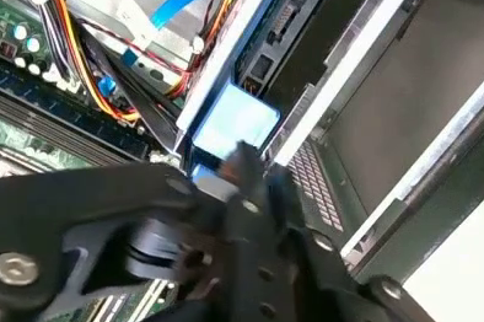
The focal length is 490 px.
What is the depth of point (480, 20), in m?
0.208
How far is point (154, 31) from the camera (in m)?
0.250
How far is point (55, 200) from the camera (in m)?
0.091
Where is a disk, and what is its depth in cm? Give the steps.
Position in the image: (234, 123)
Endpoints: (217, 158), (255, 97)
Size in pixels = √((255 − 217)² + (158 − 97)²) = 72 px
Real size ≈ 2.6 cm
Depth = focal length × real size ÷ size in pixels = 490 × 2.6 ÷ 72 = 17.7 cm
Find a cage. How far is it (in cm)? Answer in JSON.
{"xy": [420, 68], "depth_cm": 24.6}
